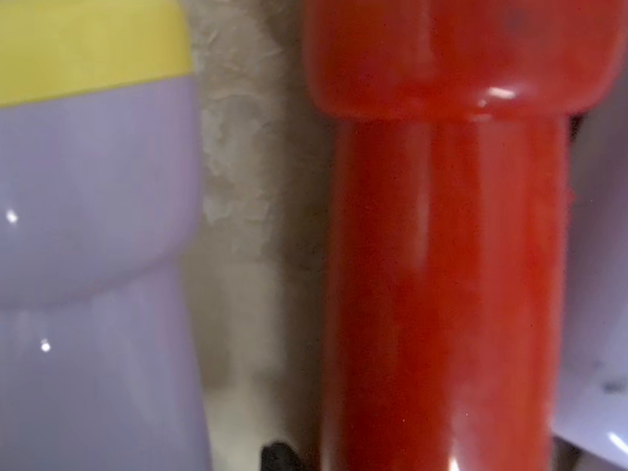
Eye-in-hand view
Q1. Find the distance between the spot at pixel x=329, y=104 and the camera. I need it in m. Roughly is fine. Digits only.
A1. 0.09

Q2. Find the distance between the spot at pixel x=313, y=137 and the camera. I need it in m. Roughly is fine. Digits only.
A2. 0.11

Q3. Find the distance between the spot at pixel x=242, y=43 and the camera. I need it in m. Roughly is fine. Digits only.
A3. 0.10

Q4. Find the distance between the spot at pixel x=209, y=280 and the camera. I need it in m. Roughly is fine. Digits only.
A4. 0.10

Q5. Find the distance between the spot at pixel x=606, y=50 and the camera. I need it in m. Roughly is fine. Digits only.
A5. 0.09

